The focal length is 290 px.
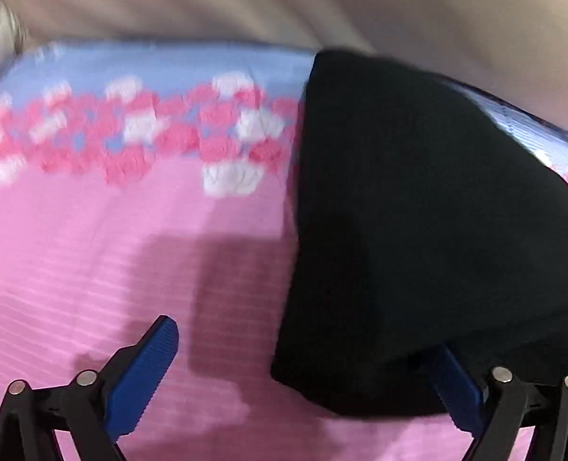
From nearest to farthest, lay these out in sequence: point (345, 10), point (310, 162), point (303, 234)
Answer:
1. point (303, 234)
2. point (310, 162)
3. point (345, 10)

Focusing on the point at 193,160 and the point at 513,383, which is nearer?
the point at 513,383

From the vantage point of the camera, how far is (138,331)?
0.118m

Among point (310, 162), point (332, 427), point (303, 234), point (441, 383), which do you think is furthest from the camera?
point (310, 162)

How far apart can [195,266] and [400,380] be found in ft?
0.361

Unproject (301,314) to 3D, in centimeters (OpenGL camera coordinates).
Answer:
(0.7, -3.5, -11.9)

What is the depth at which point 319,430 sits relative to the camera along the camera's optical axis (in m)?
0.105

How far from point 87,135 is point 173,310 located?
0.163m

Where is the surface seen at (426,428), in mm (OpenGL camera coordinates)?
(70, -99, -107)

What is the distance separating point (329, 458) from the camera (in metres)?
0.097

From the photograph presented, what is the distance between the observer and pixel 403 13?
0.189 metres

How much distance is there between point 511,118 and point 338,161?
0.345 metres

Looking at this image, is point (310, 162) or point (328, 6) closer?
point (310, 162)

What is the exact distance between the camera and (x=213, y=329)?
12.5cm

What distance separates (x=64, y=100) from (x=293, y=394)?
0.314m

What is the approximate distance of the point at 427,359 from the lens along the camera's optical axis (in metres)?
0.097

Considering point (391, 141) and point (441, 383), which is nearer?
point (441, 383)

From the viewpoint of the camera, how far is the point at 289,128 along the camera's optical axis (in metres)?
0.211

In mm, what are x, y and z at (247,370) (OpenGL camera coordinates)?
(-16, -62, -117)

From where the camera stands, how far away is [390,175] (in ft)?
0.441

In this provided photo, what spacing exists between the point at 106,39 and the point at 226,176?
28.4 cm

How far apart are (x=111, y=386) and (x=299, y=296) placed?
0.278ft

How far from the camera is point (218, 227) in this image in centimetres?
15.6
